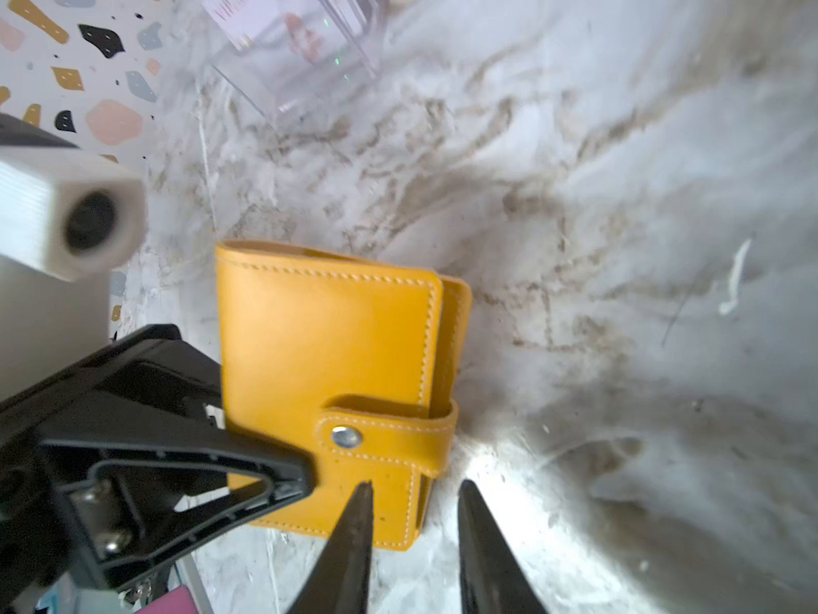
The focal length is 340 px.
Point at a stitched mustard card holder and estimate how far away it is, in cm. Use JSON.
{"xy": [342, 331], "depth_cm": 10.0}
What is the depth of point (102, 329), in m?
0.142
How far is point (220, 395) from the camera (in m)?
0.136
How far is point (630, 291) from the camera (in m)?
0.101
